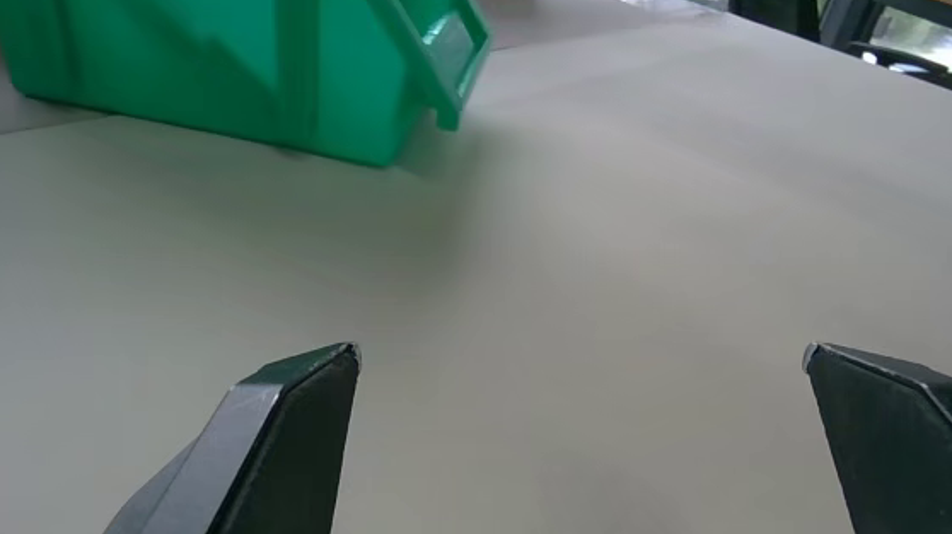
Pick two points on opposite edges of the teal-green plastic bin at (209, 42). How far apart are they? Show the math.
Actual size ≈ 19.1 cm
Opposite edges: (0, 42), (487, 42)
Size in the image = 487 - 0 = 487 px
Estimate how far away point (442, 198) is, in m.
0.262
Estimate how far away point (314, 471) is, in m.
0.083
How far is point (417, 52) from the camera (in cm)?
23.6
